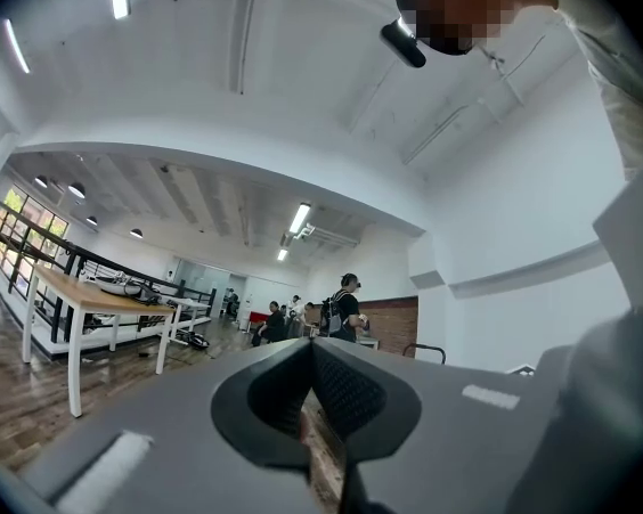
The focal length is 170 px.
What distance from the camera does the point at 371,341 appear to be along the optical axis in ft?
33.44

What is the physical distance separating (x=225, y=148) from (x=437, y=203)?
10.12 metres

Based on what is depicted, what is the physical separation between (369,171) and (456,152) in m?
5.08

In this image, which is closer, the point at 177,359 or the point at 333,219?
the point at 177,359

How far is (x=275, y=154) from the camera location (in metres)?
6.11

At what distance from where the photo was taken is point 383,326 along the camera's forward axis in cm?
1041.3

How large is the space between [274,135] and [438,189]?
8501 millimetres

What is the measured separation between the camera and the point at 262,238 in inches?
825.81

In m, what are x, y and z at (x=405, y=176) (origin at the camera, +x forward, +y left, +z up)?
(8.285, -4.479, 4.285)

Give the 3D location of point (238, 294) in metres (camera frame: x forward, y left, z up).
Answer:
(21.537, 11.147, -5.126)

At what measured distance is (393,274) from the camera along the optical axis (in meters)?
10.66

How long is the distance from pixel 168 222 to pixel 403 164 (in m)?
26.70

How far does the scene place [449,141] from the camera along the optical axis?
6.64m

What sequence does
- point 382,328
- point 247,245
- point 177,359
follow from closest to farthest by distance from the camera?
1. point 177,359
2. point 382,328
3. point 247,245

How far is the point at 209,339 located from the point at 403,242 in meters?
16.31

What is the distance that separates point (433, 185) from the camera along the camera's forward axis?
27.283ft

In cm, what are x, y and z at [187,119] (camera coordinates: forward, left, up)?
(503.9, 569.2, 606.7)

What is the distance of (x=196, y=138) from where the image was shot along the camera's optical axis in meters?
5.12

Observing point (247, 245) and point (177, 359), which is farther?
point (247, 245)

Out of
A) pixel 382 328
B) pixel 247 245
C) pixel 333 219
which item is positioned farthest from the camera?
pixel 247 245

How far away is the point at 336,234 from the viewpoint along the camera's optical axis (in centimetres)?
1512.3

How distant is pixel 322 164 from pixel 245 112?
4.34 m

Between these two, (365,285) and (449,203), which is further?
(365,285)
